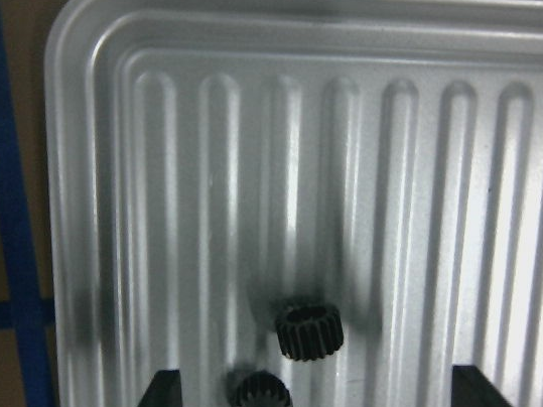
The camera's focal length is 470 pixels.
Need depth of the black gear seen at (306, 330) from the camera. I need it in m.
I'd estimate 0.153 m.

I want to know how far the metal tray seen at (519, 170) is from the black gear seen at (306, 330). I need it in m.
My estimate is 0.097 m.

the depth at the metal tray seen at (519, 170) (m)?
Looks like 0.169 m.

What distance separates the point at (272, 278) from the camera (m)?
Estimated at 0.168 m.

